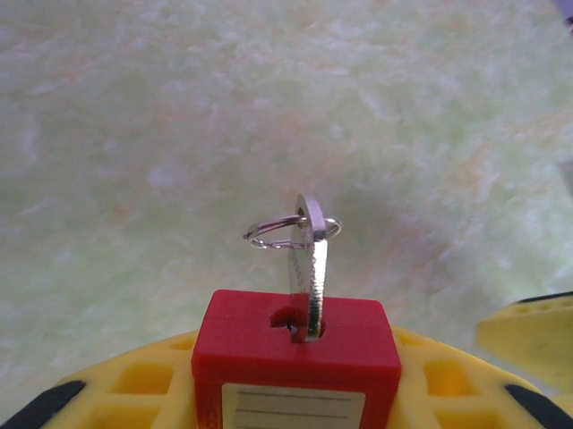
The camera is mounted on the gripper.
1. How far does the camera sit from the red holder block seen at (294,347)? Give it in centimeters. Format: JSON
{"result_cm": 6.6}
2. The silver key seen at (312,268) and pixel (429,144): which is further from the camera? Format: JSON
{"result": "pixel (429,144)"}
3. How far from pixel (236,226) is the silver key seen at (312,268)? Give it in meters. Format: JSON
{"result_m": 0.237}
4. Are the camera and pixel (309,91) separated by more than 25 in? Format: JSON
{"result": false}
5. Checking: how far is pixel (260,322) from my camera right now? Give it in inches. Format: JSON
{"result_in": 2.8}
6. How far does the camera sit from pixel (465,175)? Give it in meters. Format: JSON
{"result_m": 0.384}
